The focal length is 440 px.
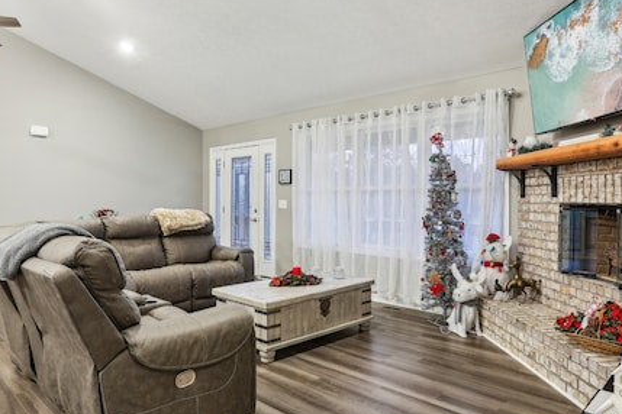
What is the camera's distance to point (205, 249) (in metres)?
4.68

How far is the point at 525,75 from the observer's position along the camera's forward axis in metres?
3.97

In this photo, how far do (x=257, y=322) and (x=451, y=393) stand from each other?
1.33 meters

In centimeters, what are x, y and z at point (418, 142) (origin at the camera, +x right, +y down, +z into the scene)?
(109, -66, 461)

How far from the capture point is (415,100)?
4741 mm

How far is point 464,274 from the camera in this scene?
4028 millimetres

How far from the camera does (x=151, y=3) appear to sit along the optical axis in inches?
170

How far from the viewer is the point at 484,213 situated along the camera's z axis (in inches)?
163

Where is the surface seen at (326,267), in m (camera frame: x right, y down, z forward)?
(0.19, 0.74, 5.46)

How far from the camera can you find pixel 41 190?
18.7 feet

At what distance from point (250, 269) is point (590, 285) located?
9.84 ft

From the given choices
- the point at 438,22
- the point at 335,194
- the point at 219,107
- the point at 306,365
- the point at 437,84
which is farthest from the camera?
the point at 219,107

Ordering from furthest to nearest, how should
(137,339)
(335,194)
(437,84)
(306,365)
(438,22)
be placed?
(335,194) → (437,84) → (438,22) → (306,365) → (137,339)

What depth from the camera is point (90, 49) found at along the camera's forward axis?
550cm

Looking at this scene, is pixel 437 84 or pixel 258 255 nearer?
pixel 437 84

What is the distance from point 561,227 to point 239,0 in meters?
3.29

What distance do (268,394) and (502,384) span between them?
1.42m

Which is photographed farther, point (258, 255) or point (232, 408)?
point (258, 255)

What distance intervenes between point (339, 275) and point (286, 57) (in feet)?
8.02

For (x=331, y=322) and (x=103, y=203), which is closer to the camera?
(x=331, y=322)

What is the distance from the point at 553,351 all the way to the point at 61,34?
5962 mm

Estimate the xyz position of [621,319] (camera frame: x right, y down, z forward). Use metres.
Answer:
(1.75, 0.64, 2.59)

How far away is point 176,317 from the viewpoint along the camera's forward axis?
2027 mm
